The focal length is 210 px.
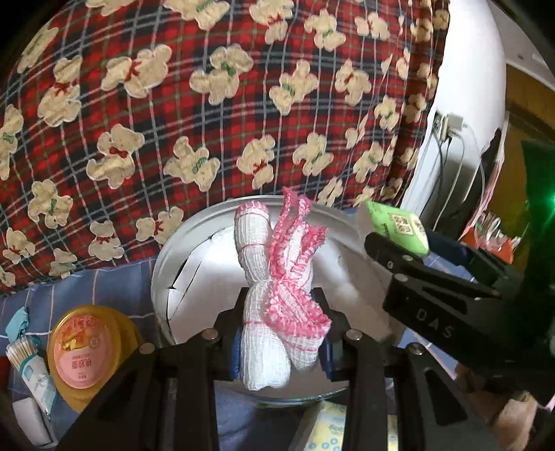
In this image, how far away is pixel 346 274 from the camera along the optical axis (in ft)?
0.92

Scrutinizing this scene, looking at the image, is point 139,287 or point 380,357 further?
point 139,287

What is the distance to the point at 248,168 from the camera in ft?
0.93

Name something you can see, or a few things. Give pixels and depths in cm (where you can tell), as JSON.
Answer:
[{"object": "red plaid bear-print fabric", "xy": [207, 103], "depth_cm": 19.6}, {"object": "tissue pack", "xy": [395, 226], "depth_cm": 15.9}, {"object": "round orange-lidded tub", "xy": [83, 343]}, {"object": "white block", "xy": [31, 423]}, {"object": "round metal tin", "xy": [162, 263], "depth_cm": 19.1}, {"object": "yellowish packet", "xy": [332, 430]}]

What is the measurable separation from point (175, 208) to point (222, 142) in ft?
0.35

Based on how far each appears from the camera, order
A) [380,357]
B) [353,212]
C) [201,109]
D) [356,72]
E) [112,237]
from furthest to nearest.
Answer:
1. [353,212]
2. [356,72]
3. [112,237]
4. [201,109]
5. [380,357]

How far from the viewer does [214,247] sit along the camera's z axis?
28.7 centimetres

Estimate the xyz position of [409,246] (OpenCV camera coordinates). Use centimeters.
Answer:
(10.7, 0.6, 15.3)

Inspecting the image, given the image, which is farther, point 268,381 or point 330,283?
point 330,283

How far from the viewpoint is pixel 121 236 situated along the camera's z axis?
232 millimetres

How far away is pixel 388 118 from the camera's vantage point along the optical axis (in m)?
0.34

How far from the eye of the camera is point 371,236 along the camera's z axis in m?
0.15

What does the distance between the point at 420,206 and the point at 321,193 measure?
55.2 centimetres

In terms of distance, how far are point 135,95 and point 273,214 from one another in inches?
9.95

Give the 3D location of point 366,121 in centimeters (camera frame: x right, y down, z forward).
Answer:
(16.5, -22.4, 33.7)

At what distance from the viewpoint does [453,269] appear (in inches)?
12.57

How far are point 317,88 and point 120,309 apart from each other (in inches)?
15.63

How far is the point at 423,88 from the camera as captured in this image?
11.77 inches
